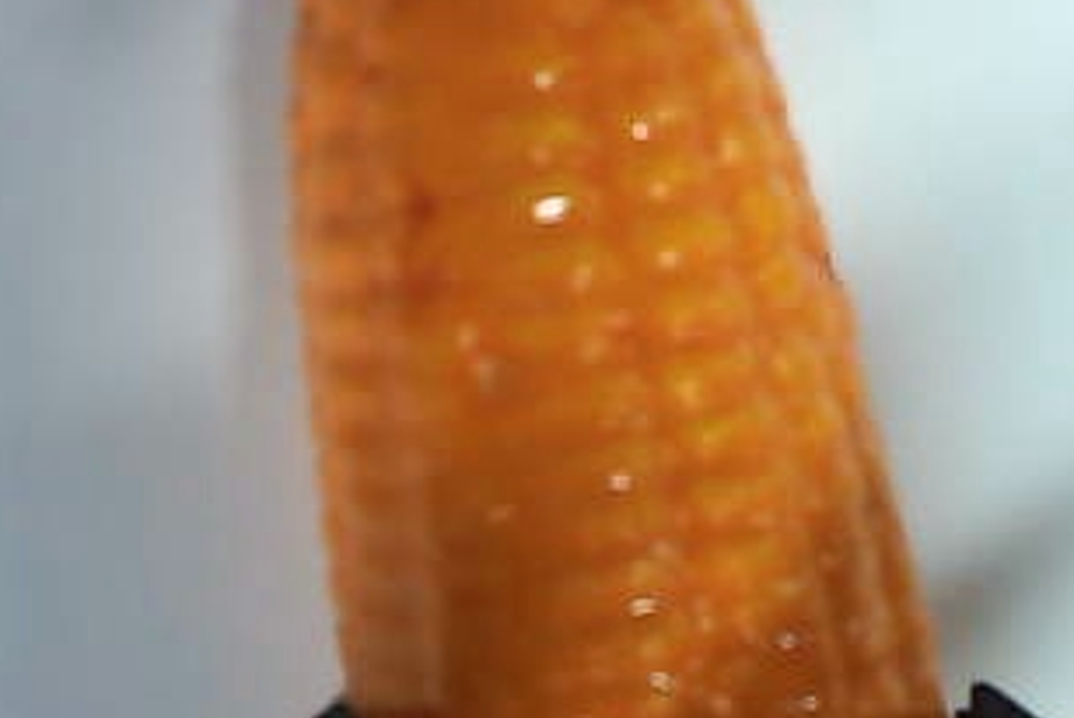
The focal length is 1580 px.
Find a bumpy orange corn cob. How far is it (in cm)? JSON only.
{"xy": [599, 527], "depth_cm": 10.7}
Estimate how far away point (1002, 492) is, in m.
0.165
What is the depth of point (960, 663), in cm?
16.8
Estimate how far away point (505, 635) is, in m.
0.109
